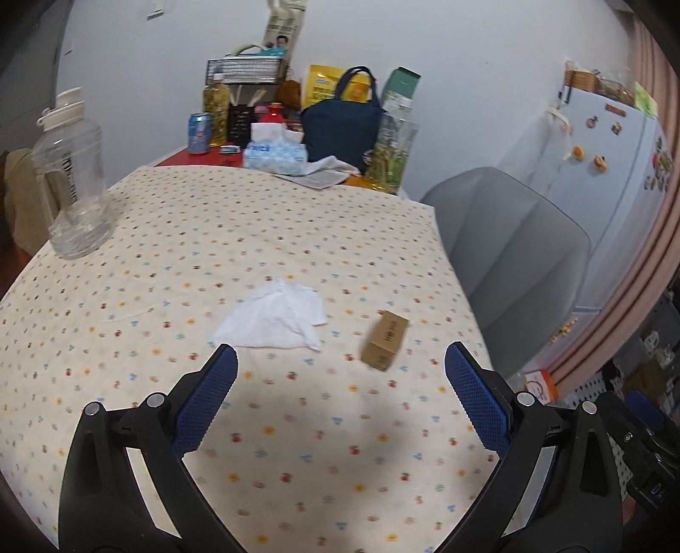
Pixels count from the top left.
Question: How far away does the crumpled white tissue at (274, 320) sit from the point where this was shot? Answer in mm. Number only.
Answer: 228

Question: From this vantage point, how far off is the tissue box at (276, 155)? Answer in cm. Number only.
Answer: 50.5

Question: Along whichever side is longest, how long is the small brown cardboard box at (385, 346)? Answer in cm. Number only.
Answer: 5.5

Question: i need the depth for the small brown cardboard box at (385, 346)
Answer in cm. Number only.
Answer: 21.3

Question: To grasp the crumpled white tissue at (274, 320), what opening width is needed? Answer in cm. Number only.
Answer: 9.1

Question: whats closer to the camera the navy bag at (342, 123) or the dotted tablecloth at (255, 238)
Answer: dotted tablecloth

